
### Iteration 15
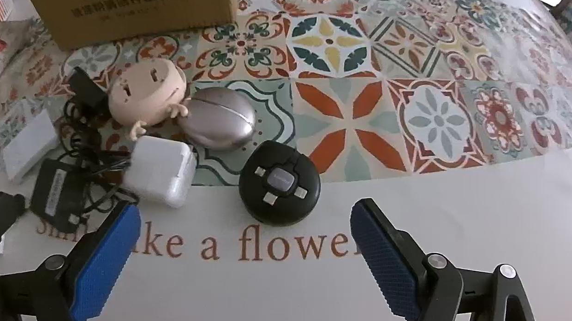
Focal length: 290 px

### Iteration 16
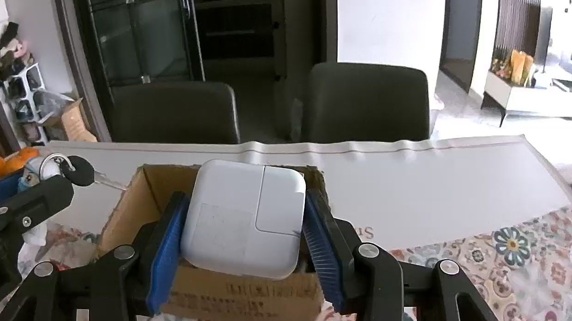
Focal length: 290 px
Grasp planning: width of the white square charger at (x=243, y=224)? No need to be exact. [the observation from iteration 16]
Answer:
Looks like 4 centimeters.

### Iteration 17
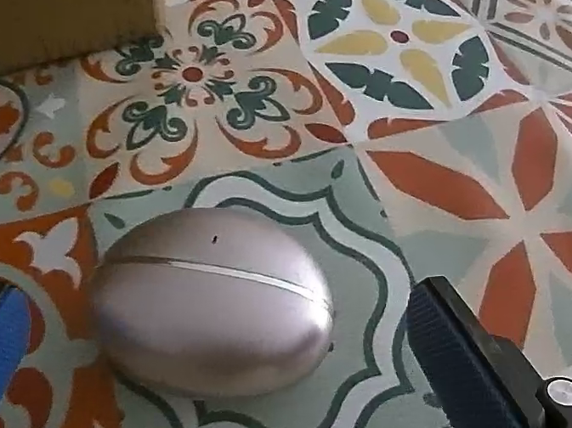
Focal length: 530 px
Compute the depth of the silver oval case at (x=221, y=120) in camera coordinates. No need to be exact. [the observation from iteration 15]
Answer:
It's 20 centimeters away.
